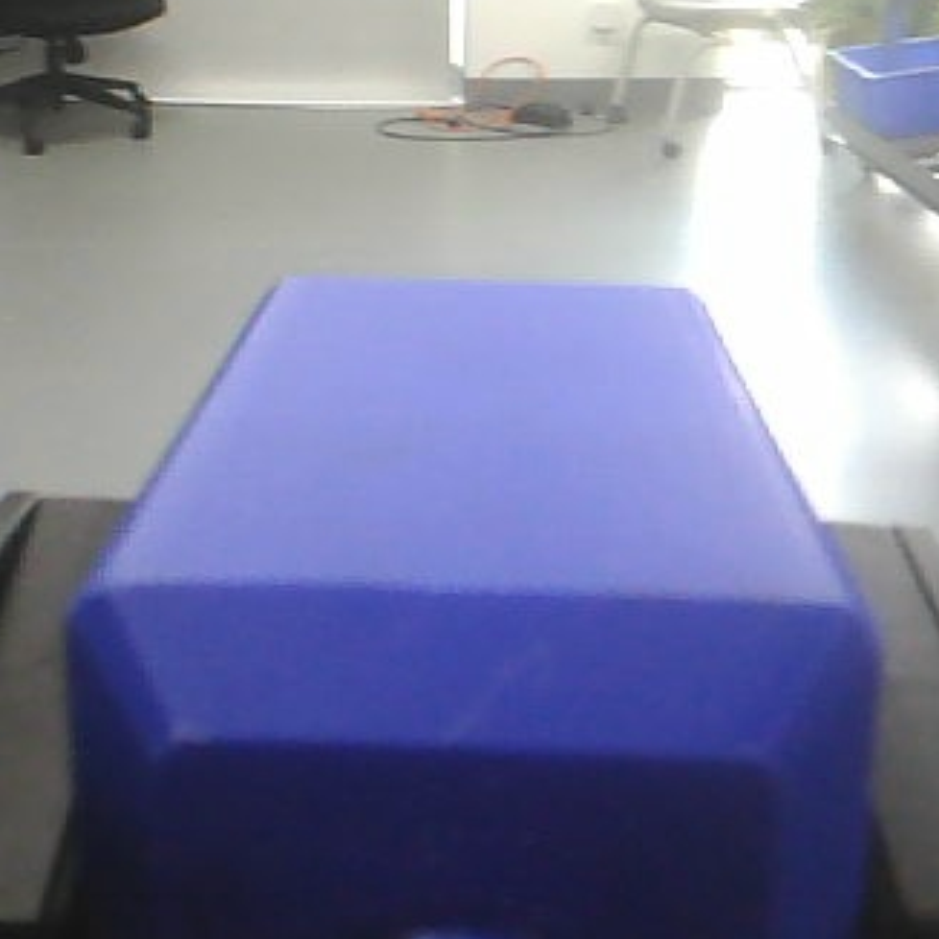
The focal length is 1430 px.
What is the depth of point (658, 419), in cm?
9.7
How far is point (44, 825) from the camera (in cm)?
8.0
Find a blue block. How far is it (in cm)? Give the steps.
Pixel: (473, 629)
Edges: (73, 666), (877, 666)
Span in pixels = 877 - 73 = 804 px
Physical span ≈ 4.1 cm
Depth = focal length * physical span / span in pixels = 1430 * 4.1 / 804 = 7.3 cm
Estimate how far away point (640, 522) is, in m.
0.083
